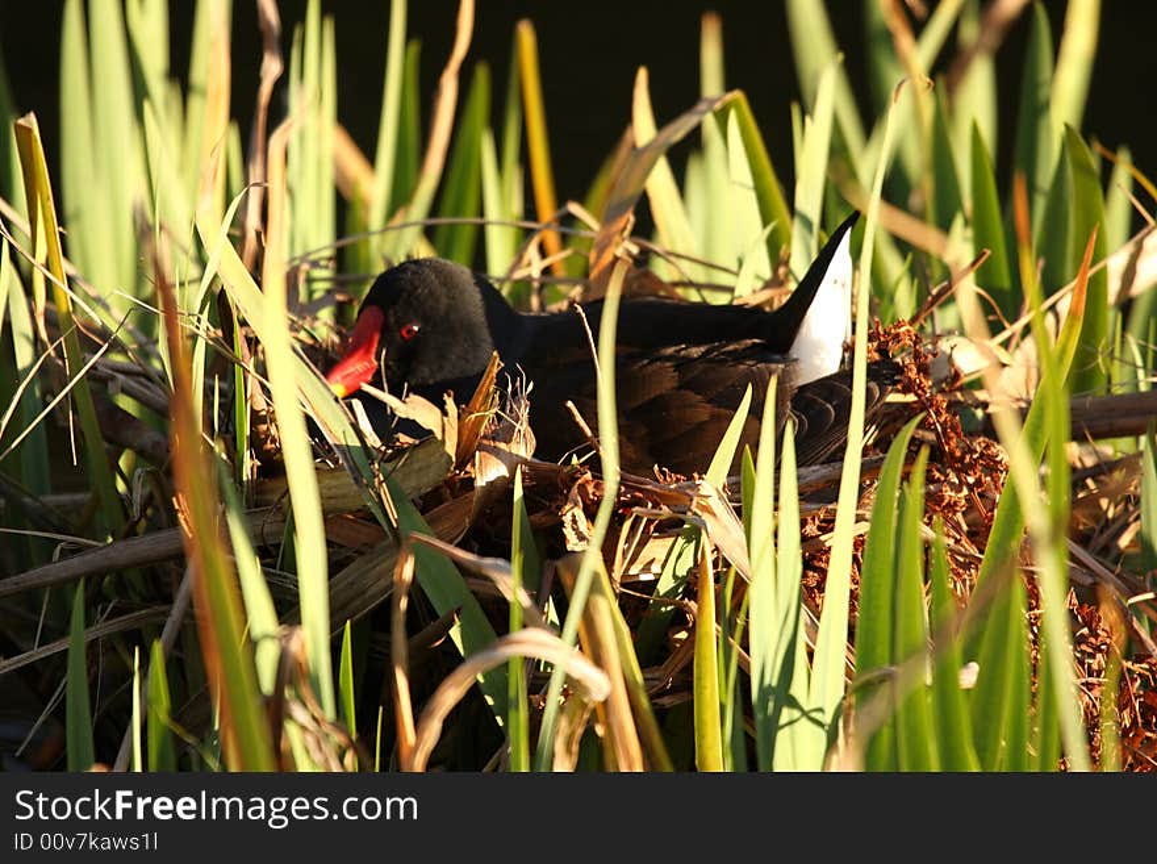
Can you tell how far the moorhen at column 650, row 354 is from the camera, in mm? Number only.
1110
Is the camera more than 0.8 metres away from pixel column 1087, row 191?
Yes.
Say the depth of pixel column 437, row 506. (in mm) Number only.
964
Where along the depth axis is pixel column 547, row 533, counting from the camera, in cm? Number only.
96.4
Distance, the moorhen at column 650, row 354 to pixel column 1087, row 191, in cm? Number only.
26.7
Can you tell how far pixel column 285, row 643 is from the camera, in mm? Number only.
756
